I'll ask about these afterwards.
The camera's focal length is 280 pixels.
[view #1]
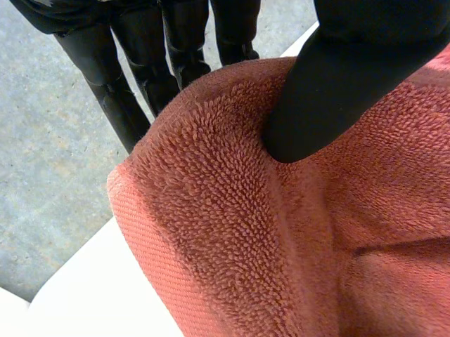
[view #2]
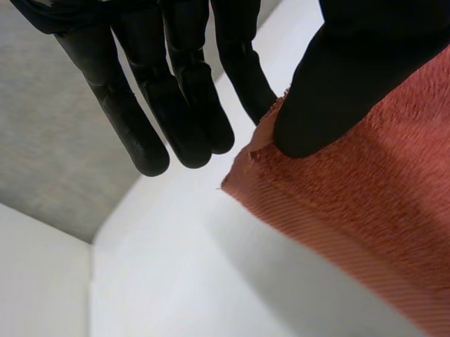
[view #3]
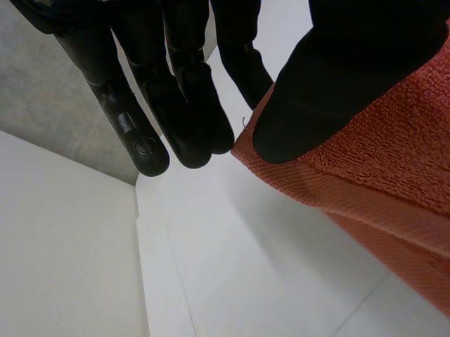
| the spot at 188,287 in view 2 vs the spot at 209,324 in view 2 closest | The spot at 209,324 in view 2. |
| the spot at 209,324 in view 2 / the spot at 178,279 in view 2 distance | 8.5 cm. |
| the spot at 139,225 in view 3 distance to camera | 48.3 cm. |
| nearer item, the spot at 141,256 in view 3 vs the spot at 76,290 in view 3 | The spot at 76,290 in view 3. |
